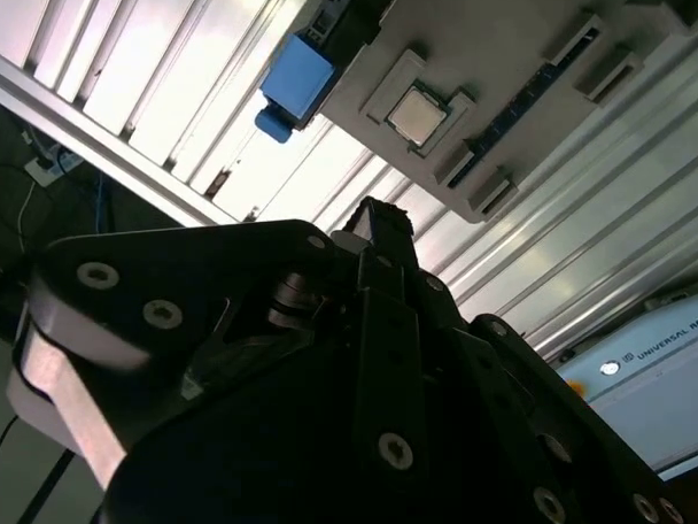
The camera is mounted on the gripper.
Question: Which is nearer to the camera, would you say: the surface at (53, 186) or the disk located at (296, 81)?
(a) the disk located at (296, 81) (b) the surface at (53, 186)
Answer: a

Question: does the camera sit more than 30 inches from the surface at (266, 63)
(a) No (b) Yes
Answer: a

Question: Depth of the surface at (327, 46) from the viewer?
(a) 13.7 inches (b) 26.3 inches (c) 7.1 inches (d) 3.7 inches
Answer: c

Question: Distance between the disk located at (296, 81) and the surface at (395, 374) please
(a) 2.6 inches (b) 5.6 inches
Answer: b

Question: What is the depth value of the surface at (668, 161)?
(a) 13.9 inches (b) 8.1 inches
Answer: a

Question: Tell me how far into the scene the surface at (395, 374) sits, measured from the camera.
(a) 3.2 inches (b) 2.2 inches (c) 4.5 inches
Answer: a

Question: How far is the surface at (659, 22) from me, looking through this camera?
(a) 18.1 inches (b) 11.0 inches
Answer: b

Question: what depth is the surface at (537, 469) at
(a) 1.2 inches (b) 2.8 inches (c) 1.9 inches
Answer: b

